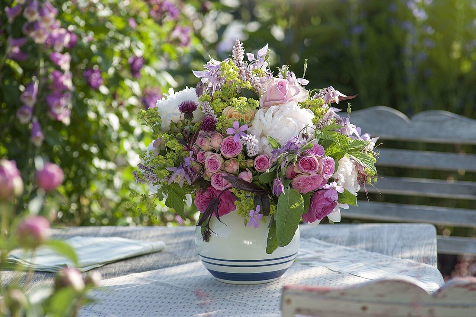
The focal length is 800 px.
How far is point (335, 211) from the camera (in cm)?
136.6
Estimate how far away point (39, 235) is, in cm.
86.4
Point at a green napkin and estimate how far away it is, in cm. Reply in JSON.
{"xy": [85, 253], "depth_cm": 159.5}
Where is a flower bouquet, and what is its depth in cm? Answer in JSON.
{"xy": [253, 162], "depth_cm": 131.1}
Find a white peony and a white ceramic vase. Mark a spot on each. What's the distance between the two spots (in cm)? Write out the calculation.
White peony: pixel (280, 124), depth ≈ 130.4 cm
White ceramic vase: pixel (242, 252), depth ≈ 137.8 cm
Offset in the image plane ≈ 22.6 cm
Depth offset = 137.8 - 130.4 = 7.4 cm
Straight-line distance = √(offset in the image plane² + depth offset²) = √(22.6² + 7.4²) = 23.8 cm
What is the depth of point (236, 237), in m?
1.377
